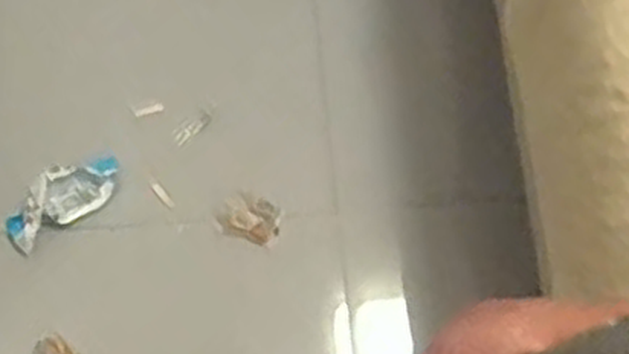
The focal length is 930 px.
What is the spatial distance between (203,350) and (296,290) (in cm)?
16.7

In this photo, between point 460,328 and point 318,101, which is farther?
point 318,101

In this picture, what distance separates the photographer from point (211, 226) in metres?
1.369

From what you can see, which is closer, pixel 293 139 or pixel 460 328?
pixel 460 328

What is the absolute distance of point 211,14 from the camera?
150.4cm

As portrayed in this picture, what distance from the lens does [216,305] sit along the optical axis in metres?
1.369

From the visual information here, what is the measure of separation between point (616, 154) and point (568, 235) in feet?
0.382

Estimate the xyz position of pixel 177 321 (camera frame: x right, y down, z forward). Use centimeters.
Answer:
(-20.4, 21.4, 136.6)

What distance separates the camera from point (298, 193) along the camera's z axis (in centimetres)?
139.6

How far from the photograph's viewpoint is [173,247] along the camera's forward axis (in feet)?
4.457

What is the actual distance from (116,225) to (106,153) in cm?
11.6

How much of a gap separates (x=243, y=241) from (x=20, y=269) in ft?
1.060

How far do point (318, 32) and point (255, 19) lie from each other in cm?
10.0

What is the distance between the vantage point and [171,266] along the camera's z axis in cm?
135.7

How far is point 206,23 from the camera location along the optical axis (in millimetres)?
1496

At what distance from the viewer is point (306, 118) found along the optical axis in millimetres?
1415

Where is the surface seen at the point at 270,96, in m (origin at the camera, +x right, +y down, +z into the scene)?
(-0.067, -0.119, 1.398)

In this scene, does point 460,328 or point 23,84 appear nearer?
point 460,328

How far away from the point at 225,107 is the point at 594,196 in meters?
0.634

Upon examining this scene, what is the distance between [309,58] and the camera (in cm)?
143.3

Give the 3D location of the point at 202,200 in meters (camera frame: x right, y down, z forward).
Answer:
(-0.167, 0.035, 1.370)
